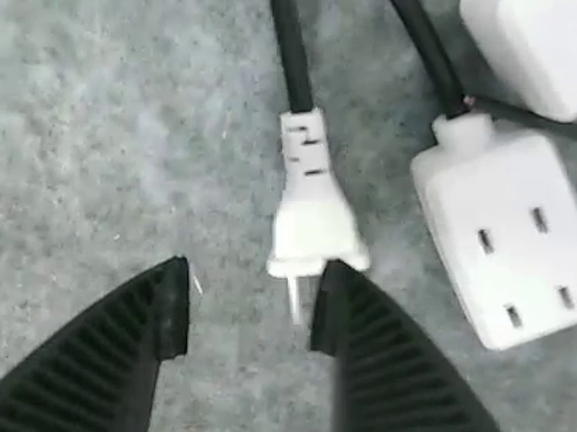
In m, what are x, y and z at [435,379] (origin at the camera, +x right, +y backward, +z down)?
(0.022, -0.097, 0.024)

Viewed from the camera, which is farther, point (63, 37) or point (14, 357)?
point (14, 357)

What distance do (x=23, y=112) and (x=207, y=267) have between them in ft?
0.20

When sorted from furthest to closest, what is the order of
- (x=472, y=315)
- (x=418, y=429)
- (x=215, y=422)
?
(x=215, y=422) → (x=472, y=315) → (x=418, y=429)

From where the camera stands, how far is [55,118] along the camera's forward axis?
14.4 cm

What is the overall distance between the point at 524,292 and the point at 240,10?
0.09 metres

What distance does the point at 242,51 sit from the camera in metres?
0.14

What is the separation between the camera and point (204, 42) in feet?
0.45

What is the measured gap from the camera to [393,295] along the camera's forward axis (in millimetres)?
172

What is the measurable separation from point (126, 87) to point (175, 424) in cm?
10.2

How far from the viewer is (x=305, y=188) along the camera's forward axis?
151 millimetres

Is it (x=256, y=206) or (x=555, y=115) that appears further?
(x=256, y=206)

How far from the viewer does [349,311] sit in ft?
0.37

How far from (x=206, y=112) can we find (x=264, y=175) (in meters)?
0.02

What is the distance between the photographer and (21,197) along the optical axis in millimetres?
152

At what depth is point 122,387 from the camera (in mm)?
94

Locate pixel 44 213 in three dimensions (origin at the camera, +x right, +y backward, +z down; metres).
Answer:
(-0.061, -0.155, -0.001)
